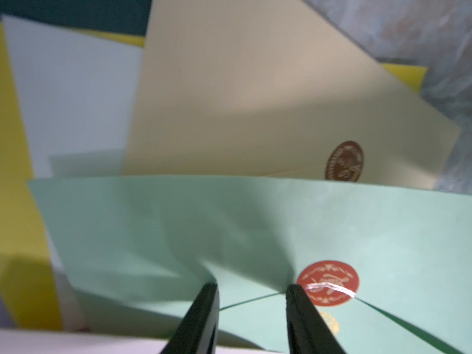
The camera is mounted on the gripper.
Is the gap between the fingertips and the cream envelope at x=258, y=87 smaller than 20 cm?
yes
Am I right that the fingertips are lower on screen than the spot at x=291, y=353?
no
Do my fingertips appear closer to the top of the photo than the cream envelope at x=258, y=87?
no
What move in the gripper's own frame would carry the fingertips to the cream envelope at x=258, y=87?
0.3 cm right; 8.2 cm up; 3.7 cm forward
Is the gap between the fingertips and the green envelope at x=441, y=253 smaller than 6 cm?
no
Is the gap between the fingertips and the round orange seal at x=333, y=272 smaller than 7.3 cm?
yes
